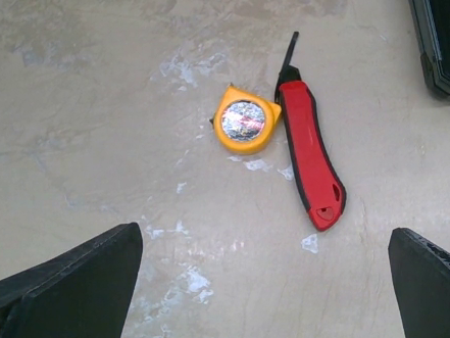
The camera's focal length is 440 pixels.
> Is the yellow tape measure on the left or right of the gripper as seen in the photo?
left
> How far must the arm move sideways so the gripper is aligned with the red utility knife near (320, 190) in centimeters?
3.8 right
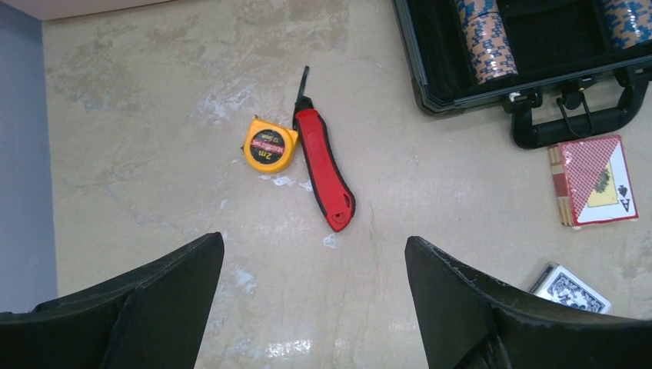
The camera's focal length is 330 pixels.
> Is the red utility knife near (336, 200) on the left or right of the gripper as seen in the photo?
right
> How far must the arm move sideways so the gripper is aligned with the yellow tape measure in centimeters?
6.0 left
